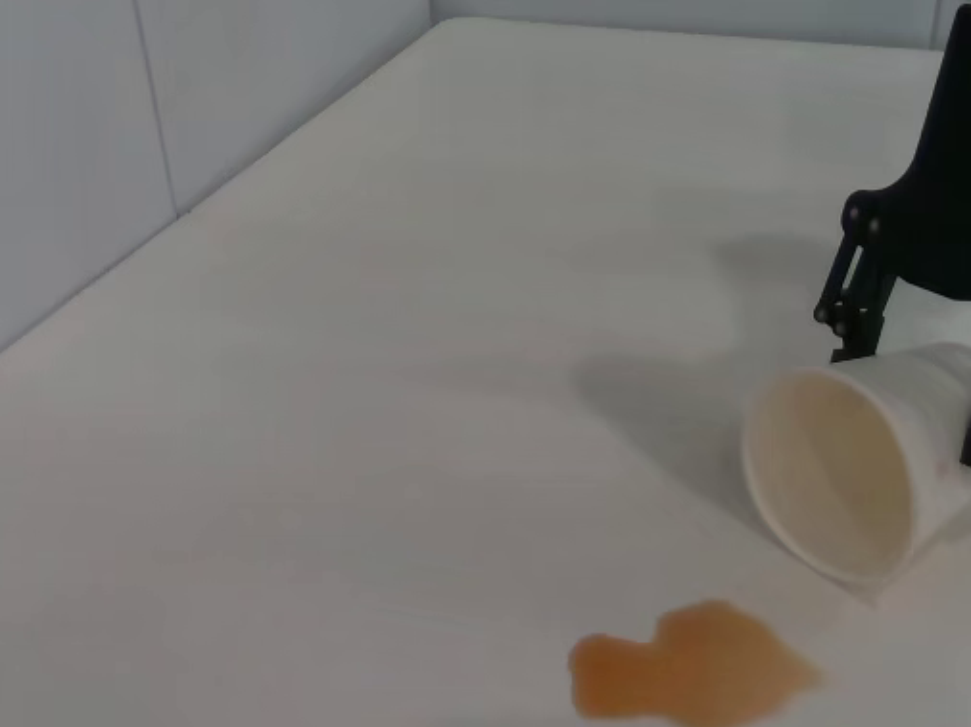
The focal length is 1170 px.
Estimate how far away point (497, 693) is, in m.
0.376
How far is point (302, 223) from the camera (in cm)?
67.2
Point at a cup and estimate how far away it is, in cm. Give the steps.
Position in the image: (851, 467)
Edges: (856, 360), (897, 575)
Size in pixels = √((897 − 856)² + (575 − 360)²) = 219 px
Real size ≈ 7.4 cm
Depth = focal length × real size ÷ size in pixels = 1170 × 7.4 ÷ 219 = 39.5 cm
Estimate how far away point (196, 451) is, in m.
0.489
